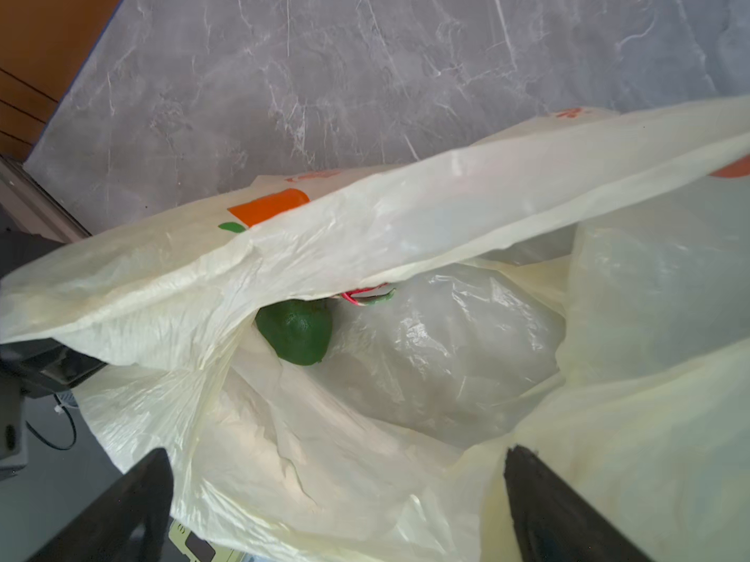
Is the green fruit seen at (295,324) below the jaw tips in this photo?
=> no
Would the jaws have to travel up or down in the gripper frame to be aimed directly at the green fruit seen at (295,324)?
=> down
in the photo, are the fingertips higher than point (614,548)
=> yes
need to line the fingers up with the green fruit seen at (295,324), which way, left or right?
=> left
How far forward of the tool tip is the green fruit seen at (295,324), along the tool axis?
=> 7.3 in
